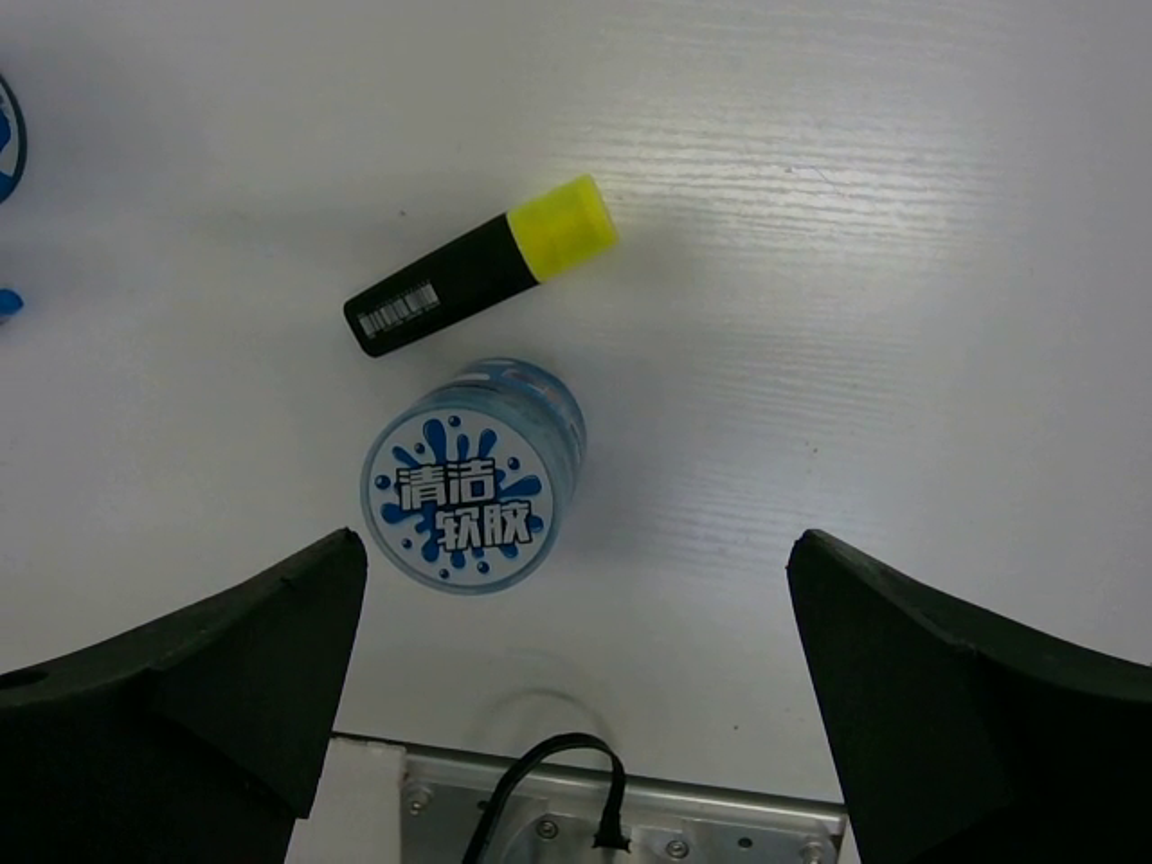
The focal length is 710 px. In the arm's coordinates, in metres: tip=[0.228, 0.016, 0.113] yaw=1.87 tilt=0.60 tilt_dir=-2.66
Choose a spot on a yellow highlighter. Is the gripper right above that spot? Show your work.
Yellow highlighter: at (553, 233)
Spot straight below the gripper: (620, 406)
Error right in the image ≈ -0.022 m
Error up in the image ≈ 0.065 m
Image right, in the arm's axes = (cos(yaw), sin(yaw)) = (cos(1.87), sin(1.87)) = (-0.295, 0.956)
Image up, in the arm's axes = (-sin(yaw), cos(yaw)) = (-0.956, -0.295)
Move = error right × image right + error up × image up = -0.022 × (-0.295, 0.956) + 0.065 × (-0.956, -0.295) = (-0.056, -0.040) m
Goal = tip + move = (0.228, 0.016) + (-0.056, -0.040) = (0.172, -0.024) m
Distance to move = √((-0.056)² + (-0.040)²) = 0.069 m
Lined up (within 0.02 m)? 0.069 ≥ 0.02, so no
